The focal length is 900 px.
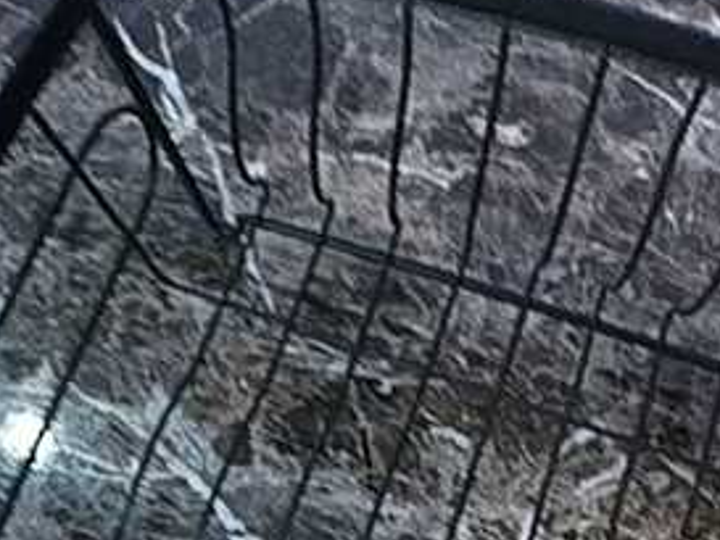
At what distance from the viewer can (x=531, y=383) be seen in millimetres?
336

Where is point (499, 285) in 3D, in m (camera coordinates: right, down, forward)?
(0.055, 0.006, 0.353)

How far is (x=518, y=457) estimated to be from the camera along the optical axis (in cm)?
32.6

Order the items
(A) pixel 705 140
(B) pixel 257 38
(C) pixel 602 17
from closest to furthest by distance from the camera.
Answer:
(C) pixel 602 17, (A) pixel 705 140, (B) pixel 257 38

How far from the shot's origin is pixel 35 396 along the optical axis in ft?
1.118

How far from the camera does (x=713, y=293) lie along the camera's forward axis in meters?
0.348

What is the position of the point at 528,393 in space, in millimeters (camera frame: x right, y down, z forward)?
(64, 45, 335)

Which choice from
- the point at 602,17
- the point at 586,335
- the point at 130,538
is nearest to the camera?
the point at 602,17

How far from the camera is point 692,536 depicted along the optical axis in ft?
1.021

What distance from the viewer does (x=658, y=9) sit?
40.3cm

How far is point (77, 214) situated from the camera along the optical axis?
37.3 centimetres

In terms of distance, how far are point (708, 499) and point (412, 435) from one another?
0.379 feet

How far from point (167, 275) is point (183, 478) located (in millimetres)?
84

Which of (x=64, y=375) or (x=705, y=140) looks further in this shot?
(x=705, y=140)

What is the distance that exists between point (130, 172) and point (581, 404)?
209 mm

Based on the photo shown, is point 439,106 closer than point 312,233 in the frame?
No

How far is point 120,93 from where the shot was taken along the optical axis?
398 mm

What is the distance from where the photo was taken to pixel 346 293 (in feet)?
1.159

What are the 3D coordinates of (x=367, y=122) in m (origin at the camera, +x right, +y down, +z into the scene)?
(0.004, -0.063, 0.385)

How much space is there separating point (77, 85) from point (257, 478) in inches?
7.97

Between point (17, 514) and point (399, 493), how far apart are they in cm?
14.7

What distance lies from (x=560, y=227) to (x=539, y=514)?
0.339ft
